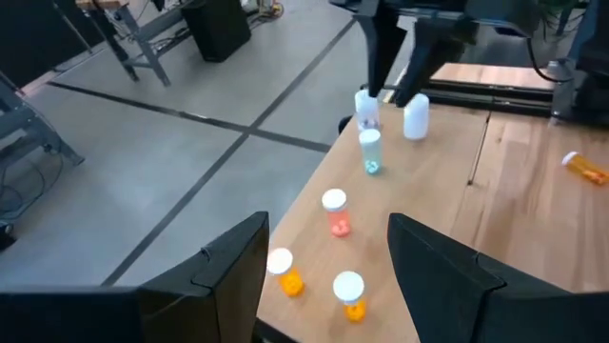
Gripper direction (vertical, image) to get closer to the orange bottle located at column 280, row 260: down.
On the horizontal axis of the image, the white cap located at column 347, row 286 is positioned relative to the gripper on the right.
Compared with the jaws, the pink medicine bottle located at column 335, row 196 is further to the right in the image.
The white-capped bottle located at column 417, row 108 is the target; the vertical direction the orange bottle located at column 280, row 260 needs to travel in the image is up.
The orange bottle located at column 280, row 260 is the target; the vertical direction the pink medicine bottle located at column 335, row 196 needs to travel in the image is down.
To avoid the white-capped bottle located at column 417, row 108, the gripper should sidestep left.
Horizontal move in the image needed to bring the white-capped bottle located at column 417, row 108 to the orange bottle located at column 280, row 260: left.
